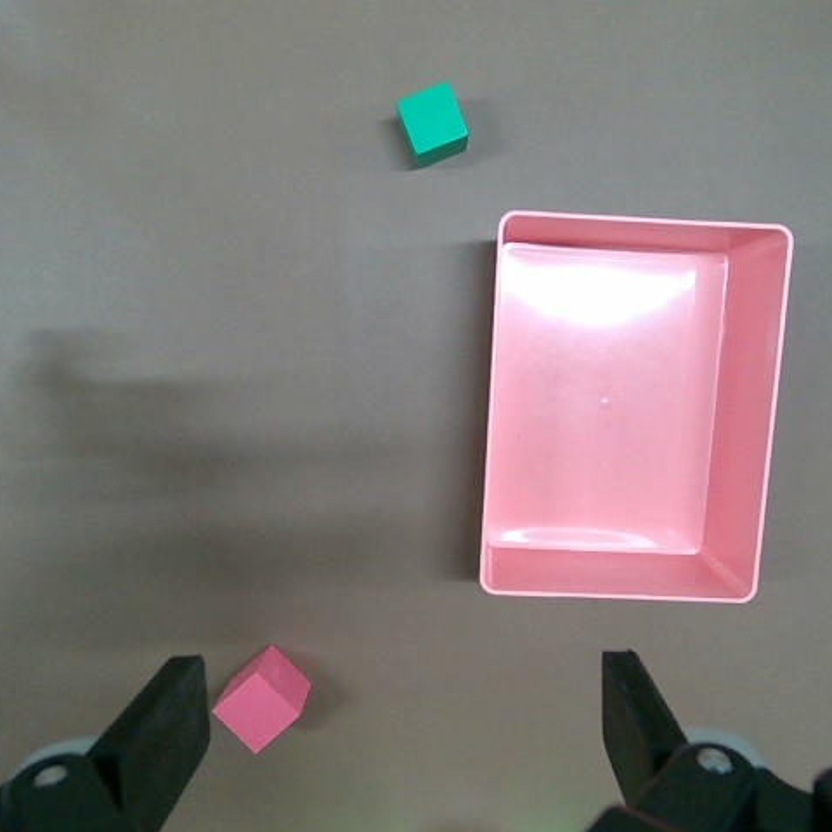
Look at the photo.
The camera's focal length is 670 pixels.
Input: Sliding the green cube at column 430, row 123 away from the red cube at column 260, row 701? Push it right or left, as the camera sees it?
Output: Right.
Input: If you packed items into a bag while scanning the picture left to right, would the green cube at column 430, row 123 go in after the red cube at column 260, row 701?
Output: Yes.
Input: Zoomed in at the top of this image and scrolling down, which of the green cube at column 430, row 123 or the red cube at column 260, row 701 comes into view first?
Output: The green cube.
